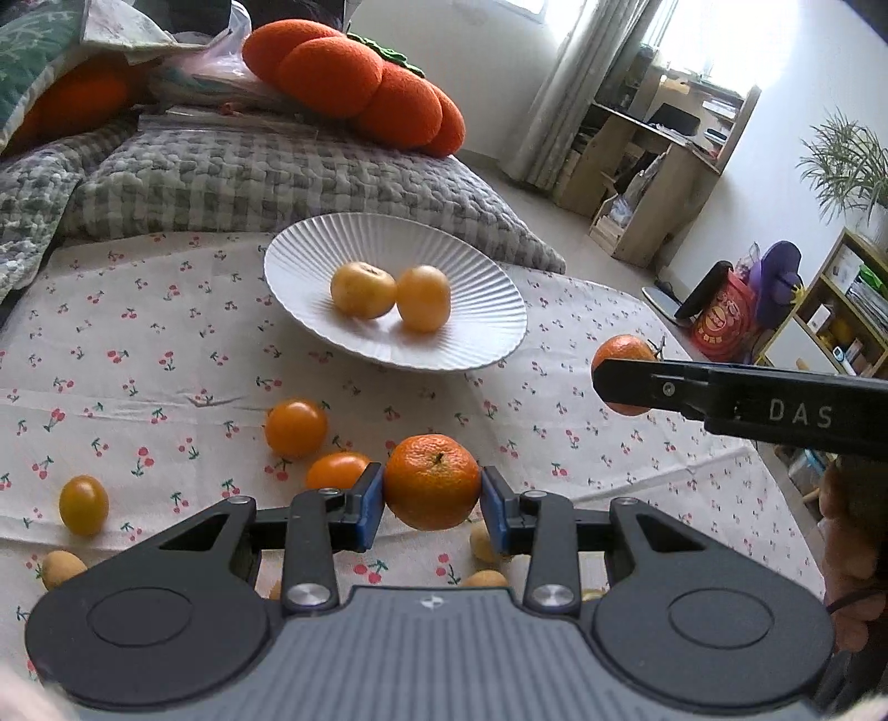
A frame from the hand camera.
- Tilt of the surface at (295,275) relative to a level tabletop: 26 deg
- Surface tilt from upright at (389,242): 62 deg
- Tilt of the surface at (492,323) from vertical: 60 deg
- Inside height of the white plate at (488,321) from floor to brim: 0.03 m
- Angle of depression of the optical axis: 39 deg
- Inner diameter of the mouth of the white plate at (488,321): 0.20 m
